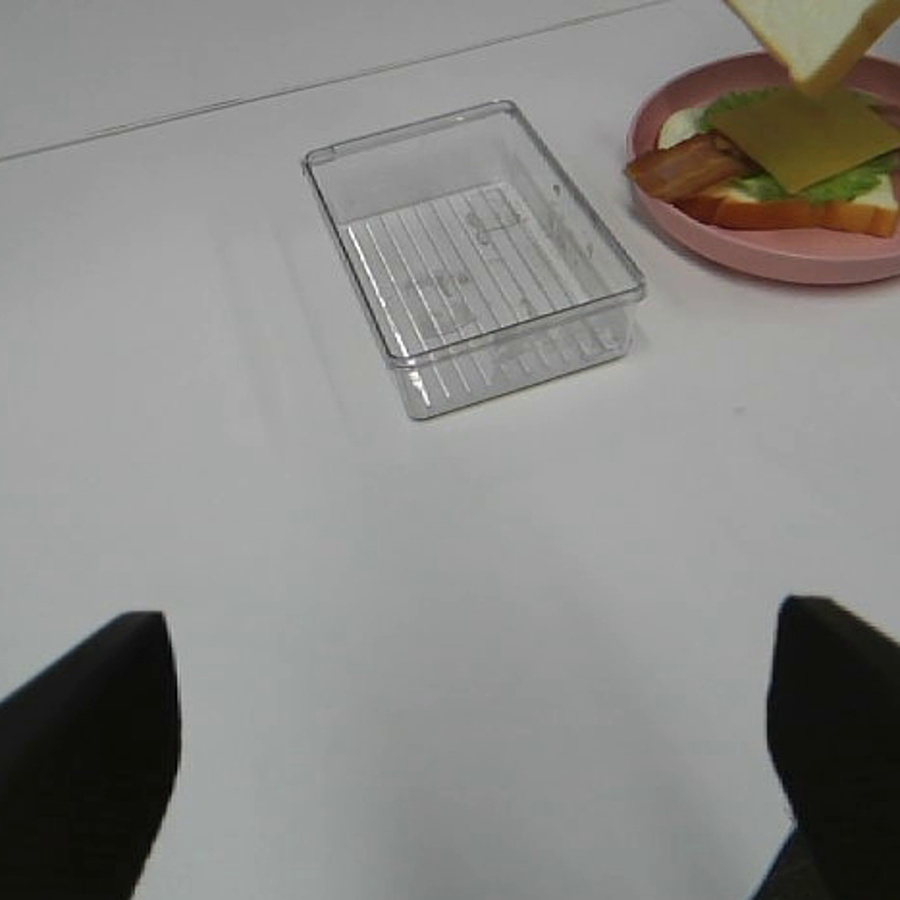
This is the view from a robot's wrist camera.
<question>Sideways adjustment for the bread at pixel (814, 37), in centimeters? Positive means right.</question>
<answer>+16.9</answer>
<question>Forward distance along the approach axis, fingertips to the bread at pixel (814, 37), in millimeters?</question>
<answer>383</answer>
